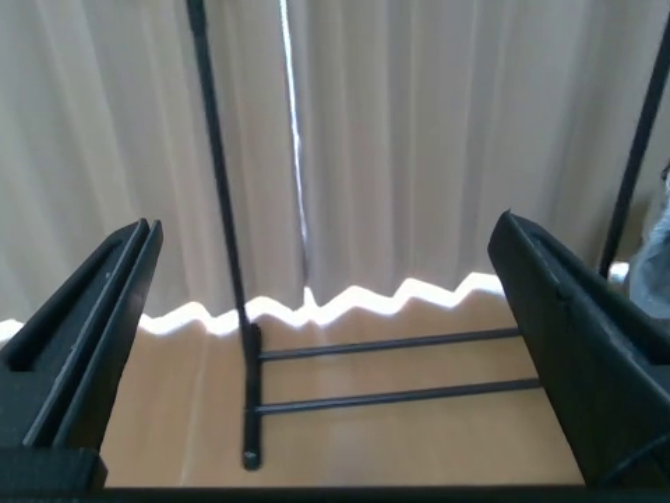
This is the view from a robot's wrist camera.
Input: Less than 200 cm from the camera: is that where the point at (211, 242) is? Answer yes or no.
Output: Yes
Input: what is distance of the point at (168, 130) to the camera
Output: 96.9 cm.
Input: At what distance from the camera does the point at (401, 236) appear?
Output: Depth: 116.7 cm.
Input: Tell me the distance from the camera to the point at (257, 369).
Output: 102.1 cm.
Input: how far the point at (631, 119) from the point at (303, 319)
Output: Straight line: 88.5 cm.
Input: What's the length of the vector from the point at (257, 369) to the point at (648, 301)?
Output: I'd say 72.7 cm.
